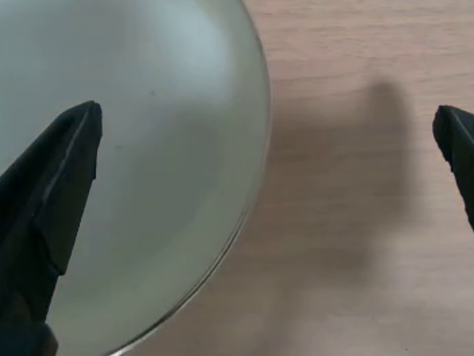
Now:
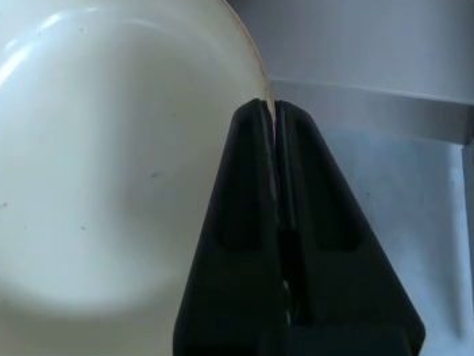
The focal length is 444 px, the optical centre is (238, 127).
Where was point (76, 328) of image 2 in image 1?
out of view
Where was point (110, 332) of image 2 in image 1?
out of view
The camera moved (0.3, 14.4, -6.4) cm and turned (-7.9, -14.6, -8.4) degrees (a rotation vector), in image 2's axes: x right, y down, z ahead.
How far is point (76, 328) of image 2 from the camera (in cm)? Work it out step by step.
Match in image 1: out of view, so can't triangulate
Depth ≈ 15.7 cm
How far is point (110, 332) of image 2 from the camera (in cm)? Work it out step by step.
Match in image 1: out of view, so can't triangulate
Depth ≈ 15.4 cm
